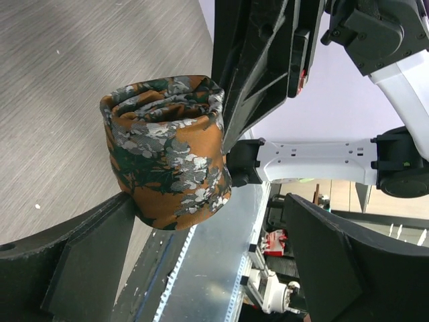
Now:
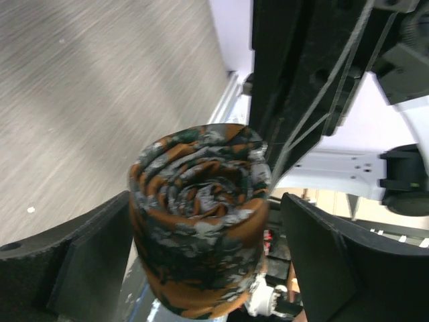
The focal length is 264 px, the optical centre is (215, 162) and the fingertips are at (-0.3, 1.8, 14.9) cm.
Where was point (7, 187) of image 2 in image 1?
[14, 186]
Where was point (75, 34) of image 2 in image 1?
[70, 45]
